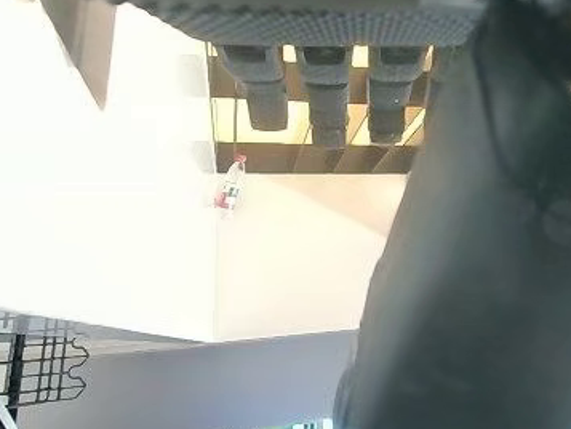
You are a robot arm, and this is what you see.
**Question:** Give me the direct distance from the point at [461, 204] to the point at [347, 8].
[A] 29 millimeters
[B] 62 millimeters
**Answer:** A

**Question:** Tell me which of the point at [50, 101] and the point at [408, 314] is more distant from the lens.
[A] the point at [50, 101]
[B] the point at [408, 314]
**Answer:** A

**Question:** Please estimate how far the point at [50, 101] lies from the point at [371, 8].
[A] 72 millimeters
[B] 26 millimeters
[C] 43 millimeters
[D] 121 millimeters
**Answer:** D

